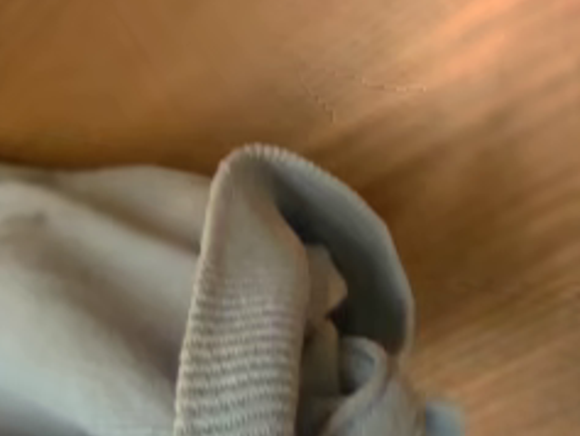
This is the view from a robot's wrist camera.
I'd like to know the distance between the spot at pixel (453, 331) and the spot at pixel (510, 405). [centimeters] Format: JSON Answer: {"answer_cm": 3}
For the spot at pixel (11, 104) and the spot at pixel (453, 331), which is farther from the camera? Format: JSON Answer: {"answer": "spot at pixel (11, 104)"}
Camera-to-spot at pixel (510, 405) range in centimeters? Format: JSON Answer: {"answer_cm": 27}
Quick one: depth of the spot at pixel (86, 52) in centimeters? Format: JSON Answer: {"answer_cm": 30}
